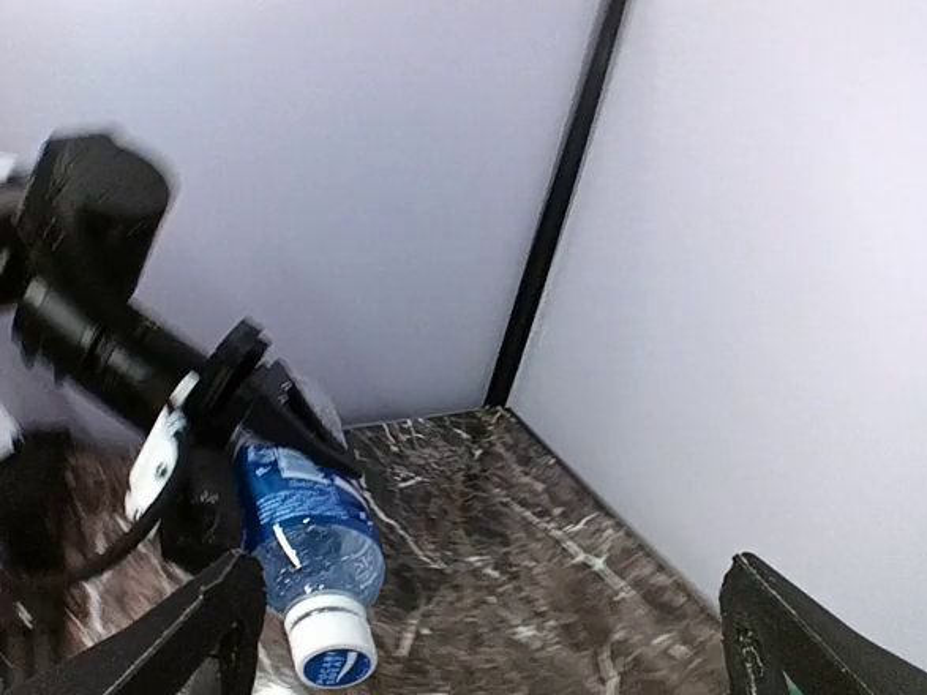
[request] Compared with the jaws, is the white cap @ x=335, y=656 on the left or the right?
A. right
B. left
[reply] B
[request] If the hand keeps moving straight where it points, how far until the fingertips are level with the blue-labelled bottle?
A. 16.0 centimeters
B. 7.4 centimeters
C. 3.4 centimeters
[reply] B
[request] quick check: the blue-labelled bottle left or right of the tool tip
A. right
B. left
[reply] B
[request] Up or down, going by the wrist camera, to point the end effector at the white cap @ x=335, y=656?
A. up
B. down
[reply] B
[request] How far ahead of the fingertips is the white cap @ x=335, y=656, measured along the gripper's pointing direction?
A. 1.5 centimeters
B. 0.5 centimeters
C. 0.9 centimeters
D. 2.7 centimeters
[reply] D
